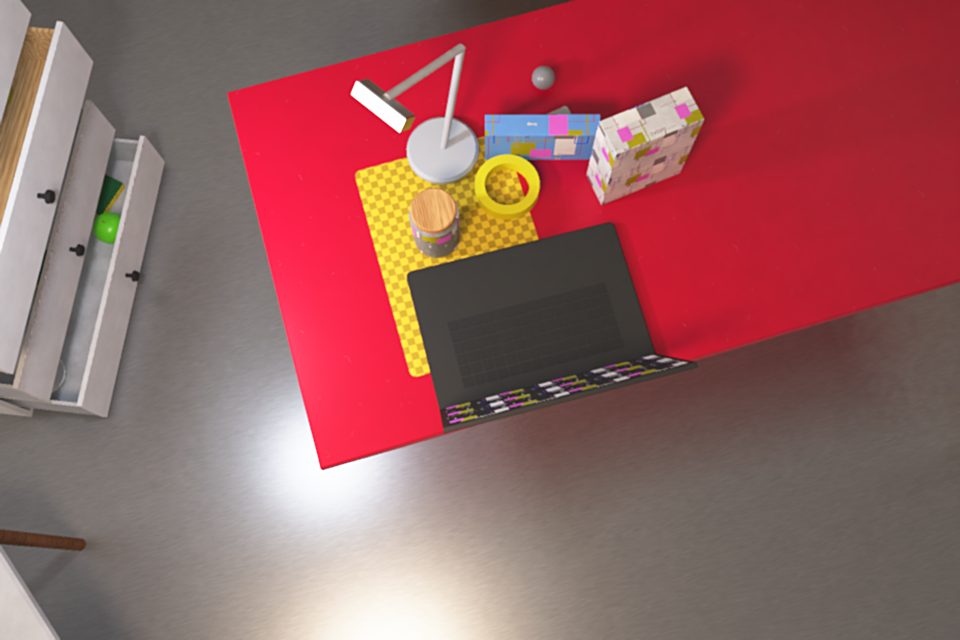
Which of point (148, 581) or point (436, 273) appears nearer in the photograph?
point (436, 273)

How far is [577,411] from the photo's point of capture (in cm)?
221.8

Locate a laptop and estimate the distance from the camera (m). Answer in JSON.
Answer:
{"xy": [533, 327], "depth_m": 1.495}

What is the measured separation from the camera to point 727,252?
154.0 centimetres

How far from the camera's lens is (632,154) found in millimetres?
1408

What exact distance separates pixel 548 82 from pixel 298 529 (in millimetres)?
1178

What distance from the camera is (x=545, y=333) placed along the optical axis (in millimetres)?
1491

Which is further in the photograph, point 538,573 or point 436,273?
point 538,573

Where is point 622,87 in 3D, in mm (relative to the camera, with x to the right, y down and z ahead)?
(249, -406, 1626)

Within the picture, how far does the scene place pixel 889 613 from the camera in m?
2.084

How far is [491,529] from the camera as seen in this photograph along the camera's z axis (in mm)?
2145

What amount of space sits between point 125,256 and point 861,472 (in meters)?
1.808

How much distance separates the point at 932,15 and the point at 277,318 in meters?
1.546

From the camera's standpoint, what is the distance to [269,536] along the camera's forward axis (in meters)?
2.146

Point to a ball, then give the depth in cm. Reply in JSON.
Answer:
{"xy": [543, 77], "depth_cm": 159.1}

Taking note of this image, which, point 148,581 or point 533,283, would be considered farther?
point 148,581

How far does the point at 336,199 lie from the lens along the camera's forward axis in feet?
5.164

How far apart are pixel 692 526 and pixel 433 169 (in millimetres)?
1087

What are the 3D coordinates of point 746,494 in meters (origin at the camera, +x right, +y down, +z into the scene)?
(0.618, 0.405, 2.160)
